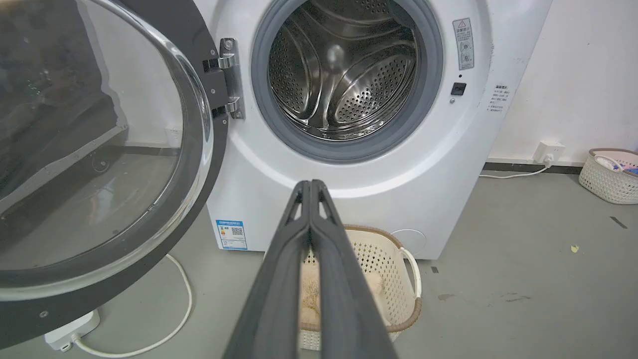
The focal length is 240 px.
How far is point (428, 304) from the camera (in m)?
0.591
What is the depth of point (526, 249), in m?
0.736
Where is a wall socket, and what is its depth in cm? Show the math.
Location: (550, 147)
Edges: (537, 147), (558, 158)
Apparent size = √((558 - 537)² + (158 - 147)²) = 24 px
Real size ≈ 10.0 cm
Distance = focal length · real size / apparent size = 240 · 10.0 / 24 = 100.0 cm
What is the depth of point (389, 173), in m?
0.533
